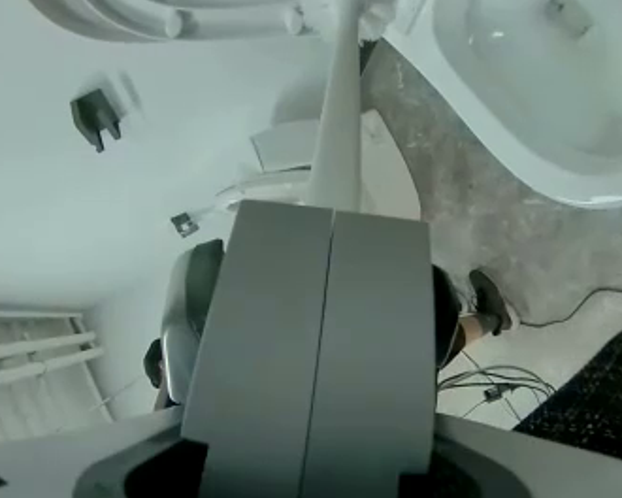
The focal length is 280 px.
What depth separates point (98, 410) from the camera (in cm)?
217.8

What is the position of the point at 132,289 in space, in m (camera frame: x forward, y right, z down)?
(2.503, -1.743, 0.383)

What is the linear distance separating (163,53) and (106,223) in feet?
3.45

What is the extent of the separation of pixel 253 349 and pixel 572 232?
101.3 cm

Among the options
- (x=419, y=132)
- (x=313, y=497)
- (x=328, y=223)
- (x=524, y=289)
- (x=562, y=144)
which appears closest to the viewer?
(x=313, y=497)

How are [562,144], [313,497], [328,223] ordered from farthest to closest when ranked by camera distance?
[562,144] → [328,223] → [313,497]

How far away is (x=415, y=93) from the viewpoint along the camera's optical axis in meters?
1.05

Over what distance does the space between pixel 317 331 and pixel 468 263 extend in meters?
1.26

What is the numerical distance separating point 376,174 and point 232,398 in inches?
49.21

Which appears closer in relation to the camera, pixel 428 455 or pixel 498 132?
pixel 428 455

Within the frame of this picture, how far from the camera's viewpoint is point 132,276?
7.427ft

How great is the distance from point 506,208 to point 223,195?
1063mm

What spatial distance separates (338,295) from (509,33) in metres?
0.66

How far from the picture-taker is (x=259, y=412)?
2.67 inches

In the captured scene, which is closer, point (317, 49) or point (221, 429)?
point (221, 429)

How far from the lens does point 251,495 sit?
2.26 inches

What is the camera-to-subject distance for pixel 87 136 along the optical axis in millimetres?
712

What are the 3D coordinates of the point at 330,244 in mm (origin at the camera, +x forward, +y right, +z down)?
(93, 6, -2)

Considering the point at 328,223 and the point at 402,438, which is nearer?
the point at 402,438

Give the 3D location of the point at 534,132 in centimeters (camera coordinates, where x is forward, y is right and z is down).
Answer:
(37.2, 35.2, -18.7)

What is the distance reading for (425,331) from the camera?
0.08 metres

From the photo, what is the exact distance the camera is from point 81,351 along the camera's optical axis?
2.14 m

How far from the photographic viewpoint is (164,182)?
4.381ft
